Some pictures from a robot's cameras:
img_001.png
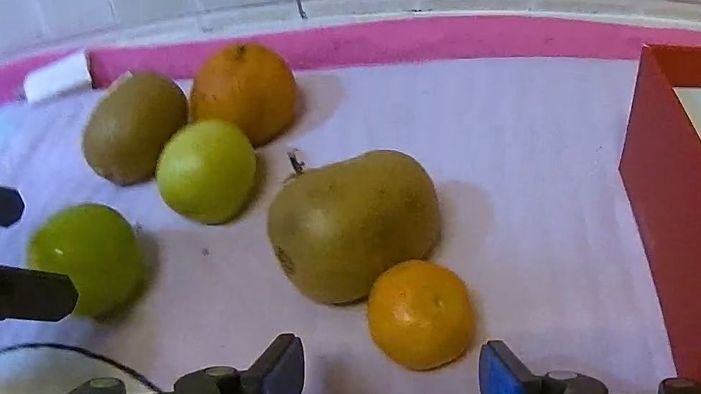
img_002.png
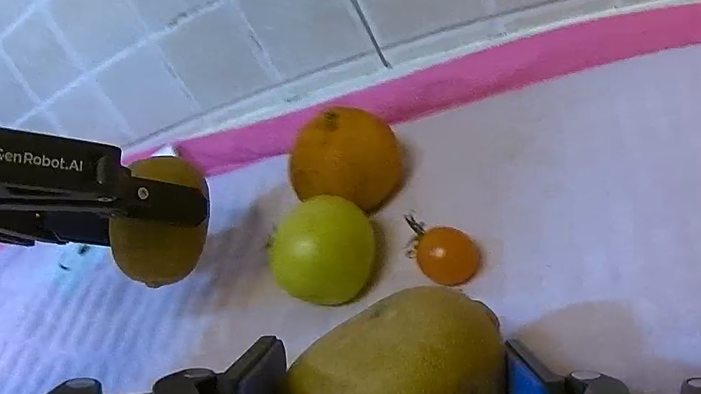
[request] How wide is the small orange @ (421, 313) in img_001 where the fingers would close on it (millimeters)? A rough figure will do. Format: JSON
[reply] {"answer_mm": 36}
